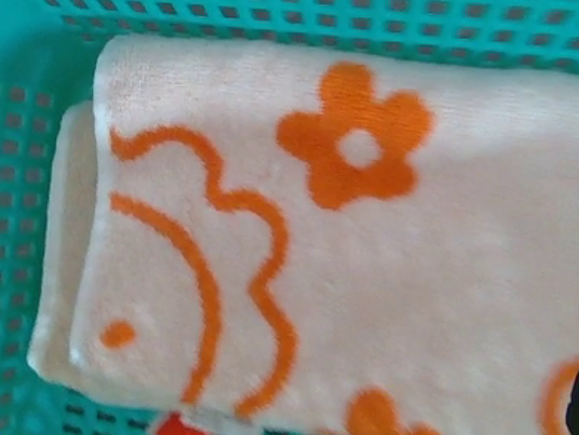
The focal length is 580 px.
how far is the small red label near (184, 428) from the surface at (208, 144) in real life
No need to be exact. Approx. 4 inches.
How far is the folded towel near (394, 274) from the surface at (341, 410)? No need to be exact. Approx. 2 inches.
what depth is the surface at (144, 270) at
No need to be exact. Approx. 8 inches.
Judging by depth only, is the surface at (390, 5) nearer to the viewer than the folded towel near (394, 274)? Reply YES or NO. YES.
